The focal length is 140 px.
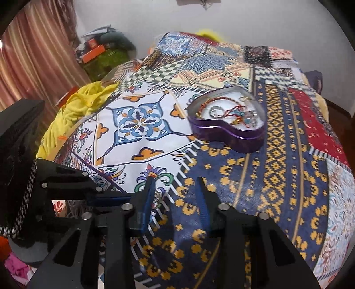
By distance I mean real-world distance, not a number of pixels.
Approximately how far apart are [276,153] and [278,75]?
10.56 inches

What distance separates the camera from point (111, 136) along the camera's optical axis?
0.19 meters

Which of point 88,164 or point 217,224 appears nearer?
point 217,224

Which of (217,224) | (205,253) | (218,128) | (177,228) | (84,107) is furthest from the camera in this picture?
(84,107)

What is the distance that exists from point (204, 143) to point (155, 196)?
0.282ft

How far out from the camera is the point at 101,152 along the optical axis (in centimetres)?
16.6

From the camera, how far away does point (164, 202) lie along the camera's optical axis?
0.14 meters

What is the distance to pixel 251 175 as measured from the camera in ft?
0.40

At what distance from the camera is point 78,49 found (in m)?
1.14

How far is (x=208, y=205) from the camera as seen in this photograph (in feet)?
0.26

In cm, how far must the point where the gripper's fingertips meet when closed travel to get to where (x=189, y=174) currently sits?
2.7

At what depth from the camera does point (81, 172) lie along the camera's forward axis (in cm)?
12.8

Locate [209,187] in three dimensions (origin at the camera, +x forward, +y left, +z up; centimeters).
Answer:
(13.2, -3.7, -4.1)

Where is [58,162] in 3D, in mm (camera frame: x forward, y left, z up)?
(223, 253, -33)

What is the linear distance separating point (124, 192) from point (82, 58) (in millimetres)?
1675

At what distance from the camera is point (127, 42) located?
4.055 feet

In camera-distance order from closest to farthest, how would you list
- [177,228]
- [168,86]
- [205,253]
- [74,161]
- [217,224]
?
[217,224] → [205,253] → [177,228] → [74,161] → [168,86]

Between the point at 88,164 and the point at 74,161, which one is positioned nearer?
the point at 88,164

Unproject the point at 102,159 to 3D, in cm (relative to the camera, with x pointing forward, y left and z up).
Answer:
(15.9, 9.1, -1.5)

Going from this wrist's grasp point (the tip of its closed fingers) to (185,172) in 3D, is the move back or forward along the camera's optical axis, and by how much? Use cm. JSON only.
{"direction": "forward", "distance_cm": 2.3}

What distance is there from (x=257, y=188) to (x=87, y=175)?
179 mm

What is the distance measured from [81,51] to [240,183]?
2026mm

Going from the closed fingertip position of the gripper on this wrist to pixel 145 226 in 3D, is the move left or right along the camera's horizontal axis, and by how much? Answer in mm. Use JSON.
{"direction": "left", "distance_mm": 18}

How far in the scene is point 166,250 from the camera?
98 millimetres

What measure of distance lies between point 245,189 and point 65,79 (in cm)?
203.9

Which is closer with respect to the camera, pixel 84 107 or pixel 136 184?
pixel 136 184

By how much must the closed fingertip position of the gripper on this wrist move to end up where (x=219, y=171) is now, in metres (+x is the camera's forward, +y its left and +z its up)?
(0.011, -0.048, 0.011)
